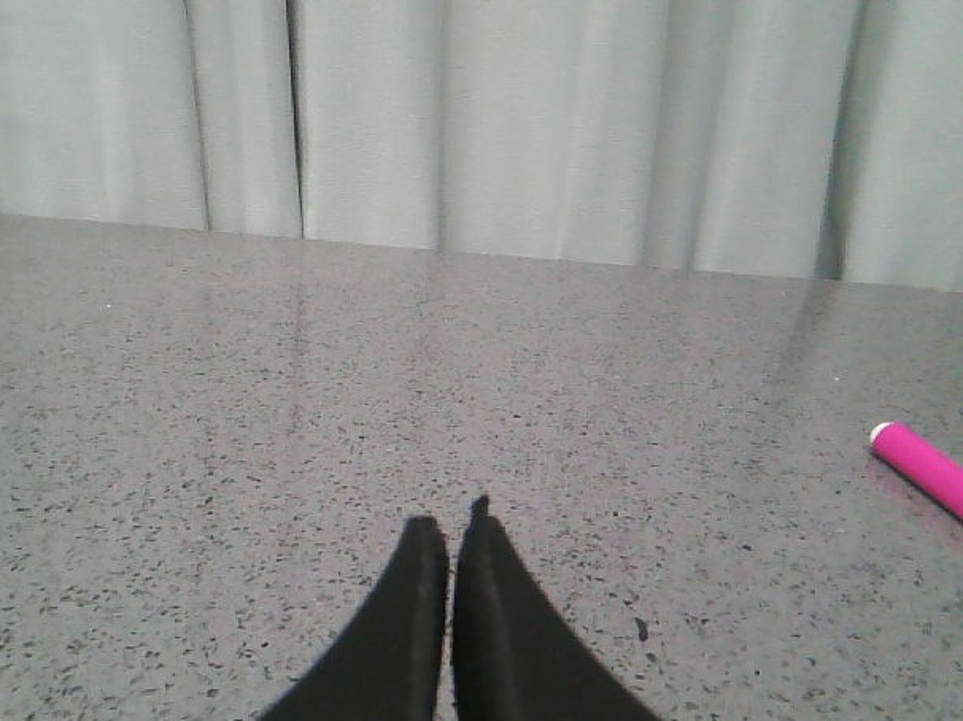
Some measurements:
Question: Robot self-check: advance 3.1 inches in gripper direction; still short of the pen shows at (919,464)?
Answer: yes

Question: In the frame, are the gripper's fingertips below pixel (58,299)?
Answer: yes

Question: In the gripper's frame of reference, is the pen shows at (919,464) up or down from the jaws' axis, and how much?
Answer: down: 3.3 inches

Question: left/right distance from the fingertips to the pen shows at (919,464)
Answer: right: 7.5 inches

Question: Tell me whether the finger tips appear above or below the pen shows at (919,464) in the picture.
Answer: below

